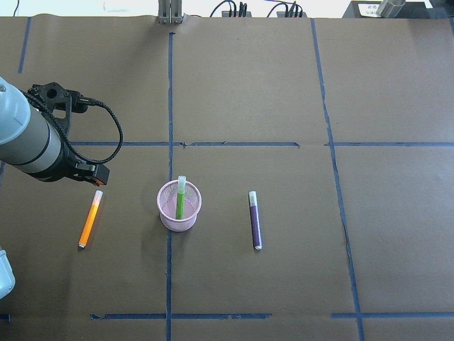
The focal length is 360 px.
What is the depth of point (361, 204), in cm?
84.8
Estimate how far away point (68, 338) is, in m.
0.74
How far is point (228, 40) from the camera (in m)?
1.01
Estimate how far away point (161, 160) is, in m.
0.88
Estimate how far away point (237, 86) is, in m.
0.96
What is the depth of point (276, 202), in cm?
85.2
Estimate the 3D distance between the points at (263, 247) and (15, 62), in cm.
80.1
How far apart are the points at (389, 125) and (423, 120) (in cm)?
9.3
